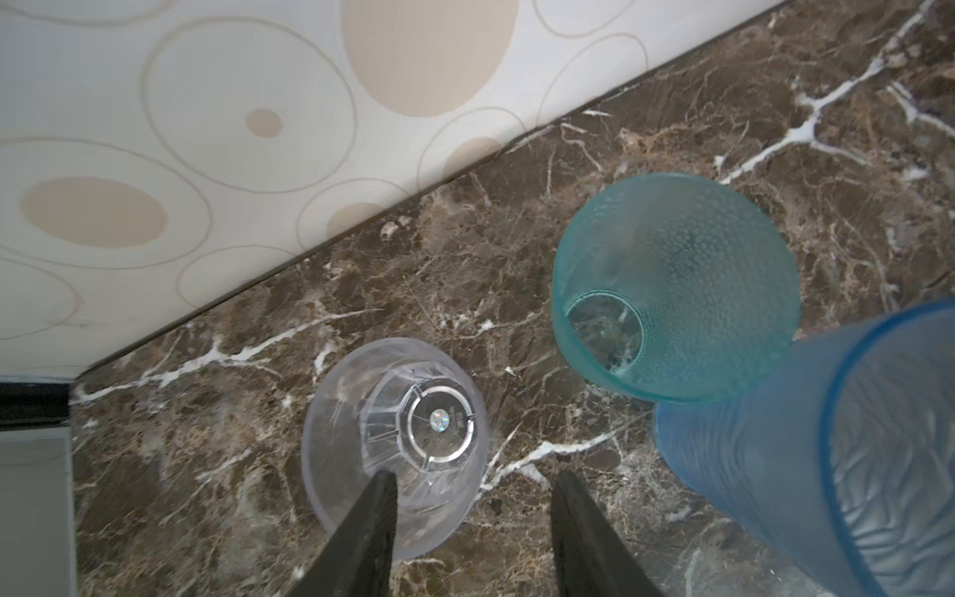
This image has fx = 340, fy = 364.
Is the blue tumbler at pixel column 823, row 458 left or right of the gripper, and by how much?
It's 8.1 cm right.

